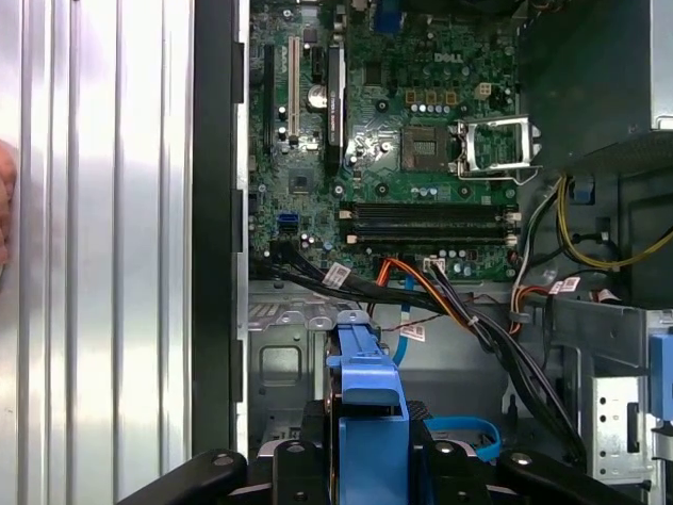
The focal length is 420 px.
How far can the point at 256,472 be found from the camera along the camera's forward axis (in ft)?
0.358

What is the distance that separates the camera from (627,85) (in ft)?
0.867

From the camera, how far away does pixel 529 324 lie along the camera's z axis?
356mm

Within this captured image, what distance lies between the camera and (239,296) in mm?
214

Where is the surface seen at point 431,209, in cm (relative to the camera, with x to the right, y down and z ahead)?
(8.4, -3.8, 37.3)

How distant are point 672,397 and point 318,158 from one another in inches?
11.60

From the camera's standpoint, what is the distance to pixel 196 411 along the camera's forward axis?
0.671ft

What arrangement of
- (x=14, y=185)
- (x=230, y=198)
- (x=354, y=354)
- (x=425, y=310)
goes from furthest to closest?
(x=14, y=185) > (x=425, y=310) > (x=230, y=198) > (x=354, y=354)

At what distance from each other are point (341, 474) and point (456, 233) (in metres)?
0.280

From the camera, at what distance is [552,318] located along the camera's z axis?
31.8 cm

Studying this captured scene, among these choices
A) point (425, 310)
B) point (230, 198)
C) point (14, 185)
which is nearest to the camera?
point (230, 198)

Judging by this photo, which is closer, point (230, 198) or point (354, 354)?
point (354, 354)

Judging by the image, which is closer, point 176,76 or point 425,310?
point 425,310

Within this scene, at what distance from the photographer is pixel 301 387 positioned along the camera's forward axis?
0.378 metres

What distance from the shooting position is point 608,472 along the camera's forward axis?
23.5 centimetres

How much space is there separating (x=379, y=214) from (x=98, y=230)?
0.818ft

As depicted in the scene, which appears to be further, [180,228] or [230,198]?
[180,228]

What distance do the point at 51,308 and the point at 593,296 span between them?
457 millimetres

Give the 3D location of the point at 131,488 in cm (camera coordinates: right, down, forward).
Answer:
(-18.3, 21.0, 37.0)

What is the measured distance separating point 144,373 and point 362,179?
0.259 m

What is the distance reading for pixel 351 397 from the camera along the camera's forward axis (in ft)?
0.417

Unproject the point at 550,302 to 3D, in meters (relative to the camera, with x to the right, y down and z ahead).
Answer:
(0.162, 0.038, 0.319)

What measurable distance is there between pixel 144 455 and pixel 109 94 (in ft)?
1.066
